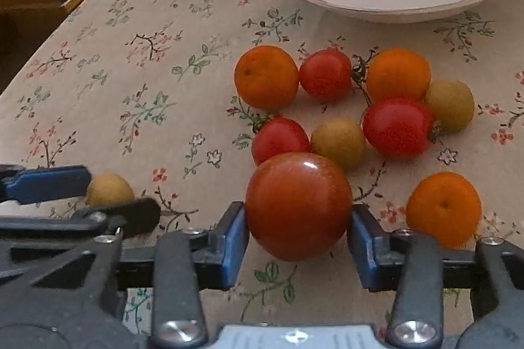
(1) A robot ignoring depth compares the image sizes of the big red tomato at x=299, y=196 and the small tan fruit at x=338, y=140. Would it underestimate or overestimate the true size of the big red tomato at x=299, y=196 relative to the small tan fruit at x=338, y=140?
Solution: Overestimate
(2) To make 'the big red tomato at x=299, y=196 is ___ the camera than the small tan fruit at x=338, y=140' true, which would you put in the blank, farther from or closer to?
Solution: Closer to
